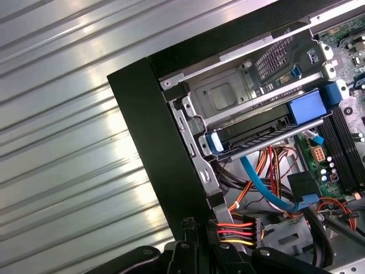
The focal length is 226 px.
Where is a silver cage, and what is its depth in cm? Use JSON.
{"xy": [228, 94], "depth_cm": 34.6}
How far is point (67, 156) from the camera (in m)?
0.36
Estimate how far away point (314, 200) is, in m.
0.13
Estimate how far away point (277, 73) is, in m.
0.27
